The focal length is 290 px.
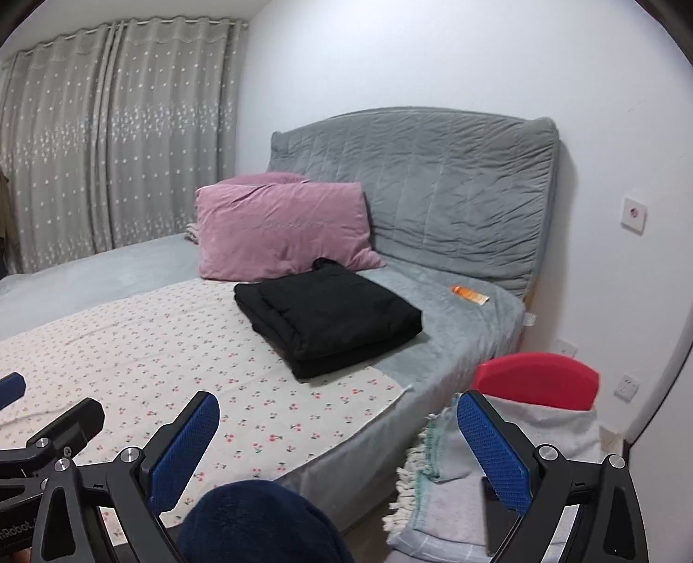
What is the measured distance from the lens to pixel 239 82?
220.9 centimetres

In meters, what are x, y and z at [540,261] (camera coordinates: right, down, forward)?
(0.609, -0.080, 0.759)

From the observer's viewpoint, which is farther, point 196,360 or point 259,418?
point 196,360

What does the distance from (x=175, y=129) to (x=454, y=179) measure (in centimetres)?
239.3

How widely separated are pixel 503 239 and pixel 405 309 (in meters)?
0.460

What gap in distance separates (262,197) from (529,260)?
885 mm

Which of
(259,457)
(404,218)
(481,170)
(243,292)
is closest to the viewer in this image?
(259,457)

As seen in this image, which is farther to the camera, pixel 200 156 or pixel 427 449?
pixel 200 156

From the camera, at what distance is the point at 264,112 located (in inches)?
78.68

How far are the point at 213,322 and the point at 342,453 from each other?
44.7 cm

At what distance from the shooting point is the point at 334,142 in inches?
53.58

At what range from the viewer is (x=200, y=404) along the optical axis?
9.4cm

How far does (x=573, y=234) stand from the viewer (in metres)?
0.728

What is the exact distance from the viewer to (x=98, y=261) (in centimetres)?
105.9

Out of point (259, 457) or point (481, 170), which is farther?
point (481, 170)

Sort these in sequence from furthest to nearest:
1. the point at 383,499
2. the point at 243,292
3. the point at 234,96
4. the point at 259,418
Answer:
the point at 234,96 → the point at 243,292 → the point at 383,499 → the point at 259,418

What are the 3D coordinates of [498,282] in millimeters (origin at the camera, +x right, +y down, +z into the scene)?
(471, -6, 809)

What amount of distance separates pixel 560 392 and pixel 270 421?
0.520 m

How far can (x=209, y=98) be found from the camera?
6.809 feet

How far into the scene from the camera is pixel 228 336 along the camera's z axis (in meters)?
0.581

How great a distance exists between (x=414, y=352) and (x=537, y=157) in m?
0.730

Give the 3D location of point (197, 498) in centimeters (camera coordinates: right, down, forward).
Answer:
(-17.9, 25.4, 23.5)

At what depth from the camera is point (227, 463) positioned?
0.963 ft
